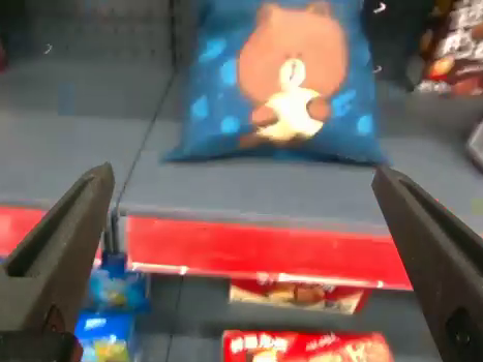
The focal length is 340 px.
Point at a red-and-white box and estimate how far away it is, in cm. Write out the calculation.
Pixel: (254, 348)
Edges: (222, 347), (390, 351)
Span in the image = √((390 − 222)² + (351 − 347)²) = 168 px
Real span ≈ 23.5 cm
Distance from the camera = focal length × real span / span in the image = 340 × 23.5 / 168 = 47.6 cm
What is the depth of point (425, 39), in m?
0.392
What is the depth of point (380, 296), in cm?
63.9
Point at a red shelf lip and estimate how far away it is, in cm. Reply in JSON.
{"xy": [183, 247], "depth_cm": 25.6}
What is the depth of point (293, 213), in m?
0.248
